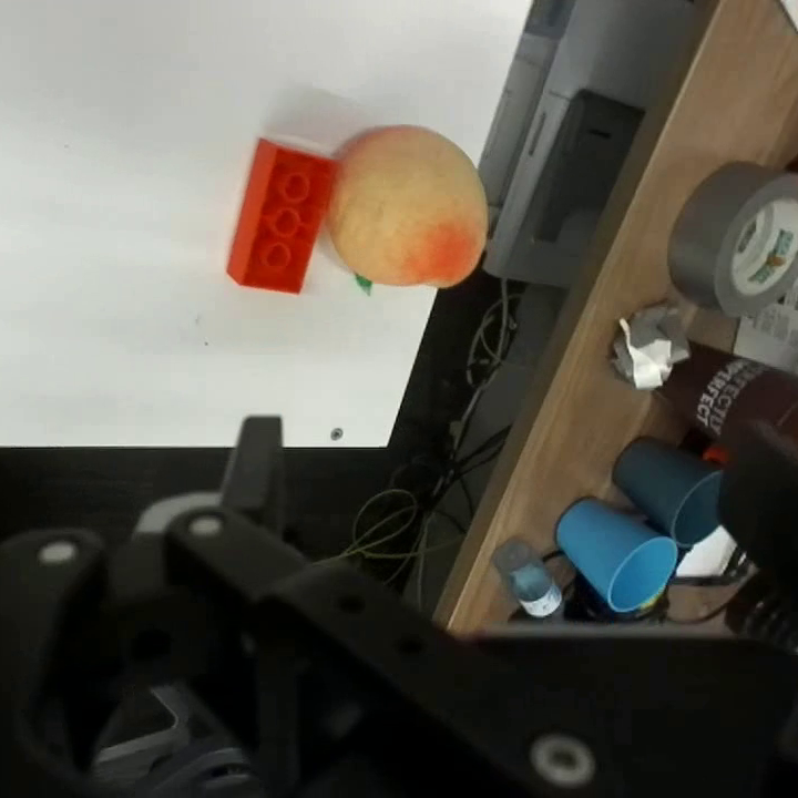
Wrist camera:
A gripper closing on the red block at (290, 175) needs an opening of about 36 mm.
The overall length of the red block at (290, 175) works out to 64 mm.
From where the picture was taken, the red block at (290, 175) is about 358 mm away.
